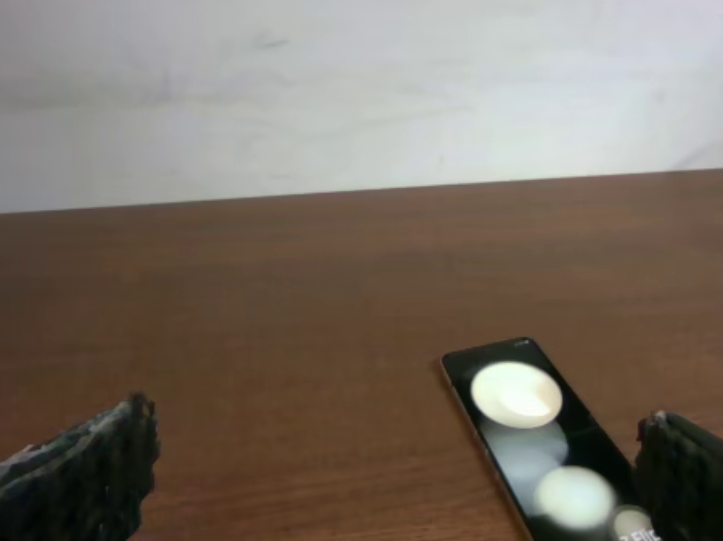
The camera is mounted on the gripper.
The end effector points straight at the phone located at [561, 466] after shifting eight centimetres right and sixteen centimetres down.
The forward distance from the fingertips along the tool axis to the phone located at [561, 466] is thirteen centimetres.
